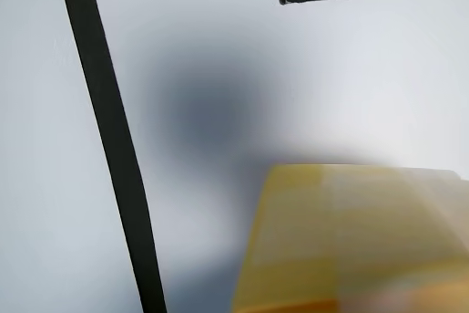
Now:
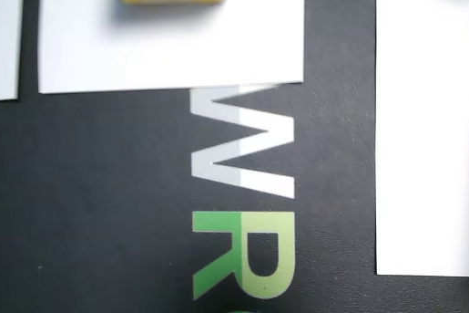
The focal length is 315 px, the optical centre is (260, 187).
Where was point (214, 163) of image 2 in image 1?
out of view
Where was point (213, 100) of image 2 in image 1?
out of view
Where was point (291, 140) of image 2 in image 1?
out of view
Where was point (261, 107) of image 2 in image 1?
out of view
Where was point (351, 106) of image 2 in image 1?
out of view
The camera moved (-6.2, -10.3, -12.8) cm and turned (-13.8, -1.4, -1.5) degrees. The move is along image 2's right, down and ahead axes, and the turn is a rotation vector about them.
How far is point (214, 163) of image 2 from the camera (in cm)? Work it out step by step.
Same point in image 1: out of view, so can't triangulate
Depth ≈ 12.3 cm
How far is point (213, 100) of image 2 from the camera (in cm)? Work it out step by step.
Same point in image 1: out of view, so can't triangulate
Depth ≈ 12.0 cm
